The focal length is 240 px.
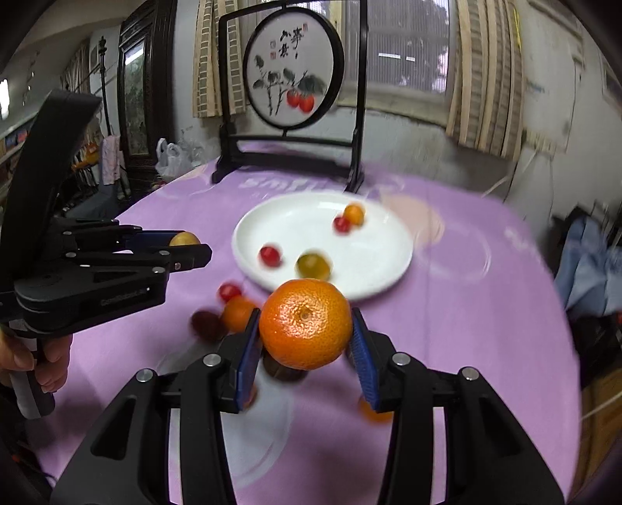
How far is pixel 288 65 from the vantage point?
38.3 centimetres

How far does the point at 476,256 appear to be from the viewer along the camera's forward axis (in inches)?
12.92

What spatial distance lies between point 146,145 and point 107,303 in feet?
5.706

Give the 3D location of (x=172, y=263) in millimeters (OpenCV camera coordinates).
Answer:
(-86, 6, 134)

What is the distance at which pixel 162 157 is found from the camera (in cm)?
108.3

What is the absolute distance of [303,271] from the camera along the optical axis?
28.5cm

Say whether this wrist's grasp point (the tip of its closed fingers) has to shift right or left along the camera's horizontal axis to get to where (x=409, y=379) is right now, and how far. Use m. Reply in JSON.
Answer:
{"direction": "right", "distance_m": 0.031}

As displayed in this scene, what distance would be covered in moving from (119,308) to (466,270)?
398 mm

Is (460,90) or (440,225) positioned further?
(460,90)

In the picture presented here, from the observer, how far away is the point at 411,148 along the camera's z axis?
0.940 m

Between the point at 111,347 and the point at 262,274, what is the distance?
0.762 feet

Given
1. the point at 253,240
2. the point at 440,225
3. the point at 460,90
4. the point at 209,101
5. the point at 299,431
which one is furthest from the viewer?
the point at 209,101

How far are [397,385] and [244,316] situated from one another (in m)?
0.189

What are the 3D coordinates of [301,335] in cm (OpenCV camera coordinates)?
(-0.3, 3.3, 9.3)

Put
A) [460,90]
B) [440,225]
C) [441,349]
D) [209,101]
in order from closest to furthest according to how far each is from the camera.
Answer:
[441,349] < [440,225] < [460,90] < [209,101]

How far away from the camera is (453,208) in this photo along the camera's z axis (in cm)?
43.5

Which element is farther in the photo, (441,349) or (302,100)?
(302,100)

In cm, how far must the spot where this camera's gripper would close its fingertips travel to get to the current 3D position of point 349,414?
12.6

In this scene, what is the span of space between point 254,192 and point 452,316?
430 mm

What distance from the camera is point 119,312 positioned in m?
0.079

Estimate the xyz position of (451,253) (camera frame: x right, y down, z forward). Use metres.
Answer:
(0.231, 0.000, 0.338)

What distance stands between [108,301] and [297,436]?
0.181 meters

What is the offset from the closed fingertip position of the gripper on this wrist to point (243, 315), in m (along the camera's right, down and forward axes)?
(-0.066, 0.025, 0.100)

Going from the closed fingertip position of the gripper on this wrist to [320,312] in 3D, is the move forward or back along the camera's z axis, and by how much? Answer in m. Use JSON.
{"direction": "back", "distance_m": 0.031}

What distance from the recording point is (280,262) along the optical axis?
1.077 feet

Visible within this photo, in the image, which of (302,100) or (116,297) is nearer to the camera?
(116,297)

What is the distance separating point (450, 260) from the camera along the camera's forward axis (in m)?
0.327
